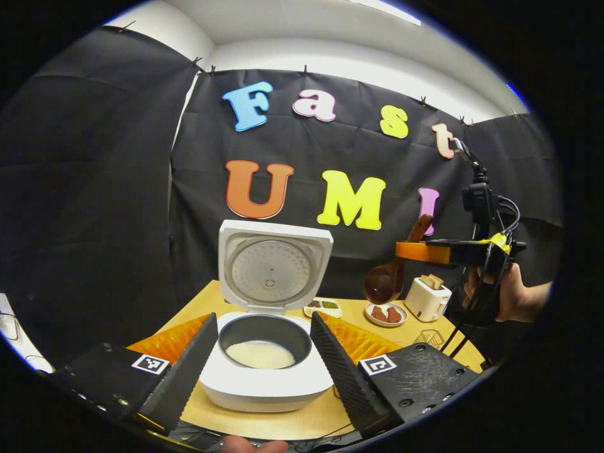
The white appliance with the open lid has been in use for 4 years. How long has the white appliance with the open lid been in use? 4 years
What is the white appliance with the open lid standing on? A light wooden table
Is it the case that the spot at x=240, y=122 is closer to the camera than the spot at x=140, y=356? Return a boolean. False
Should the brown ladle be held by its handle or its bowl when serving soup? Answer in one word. Handle
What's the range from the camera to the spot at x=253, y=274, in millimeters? Depth: 434 millimeters.
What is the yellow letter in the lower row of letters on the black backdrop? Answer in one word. M
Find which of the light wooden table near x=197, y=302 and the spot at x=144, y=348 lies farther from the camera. The more distant is the light wooden table near x=197, y=302.
